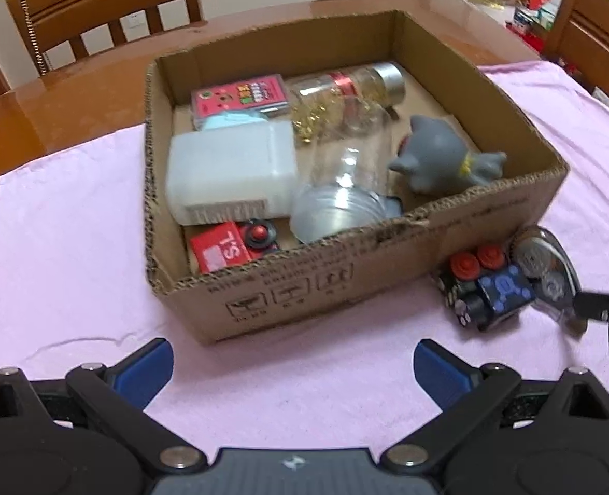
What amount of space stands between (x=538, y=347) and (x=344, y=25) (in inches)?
12.84

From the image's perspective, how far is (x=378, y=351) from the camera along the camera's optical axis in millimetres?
225

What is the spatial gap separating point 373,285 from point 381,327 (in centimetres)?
2.8

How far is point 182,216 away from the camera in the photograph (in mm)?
237

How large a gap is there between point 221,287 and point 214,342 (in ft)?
0.22

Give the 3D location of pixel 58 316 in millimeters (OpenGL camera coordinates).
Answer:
(-182, -51, -242)

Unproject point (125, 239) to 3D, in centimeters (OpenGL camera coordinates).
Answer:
(-13.9, 0.6, -27.7)

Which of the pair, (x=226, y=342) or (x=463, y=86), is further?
(x=463, y=86)

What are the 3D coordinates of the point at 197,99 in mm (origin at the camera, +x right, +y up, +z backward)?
(-98, 137, -329)

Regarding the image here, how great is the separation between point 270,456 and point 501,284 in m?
0.20

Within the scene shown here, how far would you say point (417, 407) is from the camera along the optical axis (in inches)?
8.08

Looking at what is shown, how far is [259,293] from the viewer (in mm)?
192

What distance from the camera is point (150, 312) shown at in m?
0.24

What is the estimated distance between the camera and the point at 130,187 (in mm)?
306

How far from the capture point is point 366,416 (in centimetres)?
20.4

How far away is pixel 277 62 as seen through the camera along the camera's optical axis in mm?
347

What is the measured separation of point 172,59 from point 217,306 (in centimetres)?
24.2

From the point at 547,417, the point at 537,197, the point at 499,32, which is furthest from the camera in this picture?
the point at 499,32

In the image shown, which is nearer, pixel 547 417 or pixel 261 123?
pixel 547 417

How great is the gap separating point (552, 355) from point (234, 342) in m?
0.21

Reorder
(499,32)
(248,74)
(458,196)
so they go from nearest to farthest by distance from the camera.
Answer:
(458,196) < (248,74) < (499,32)

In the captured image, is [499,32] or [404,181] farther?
[499,32]

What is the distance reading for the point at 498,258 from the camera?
225mm
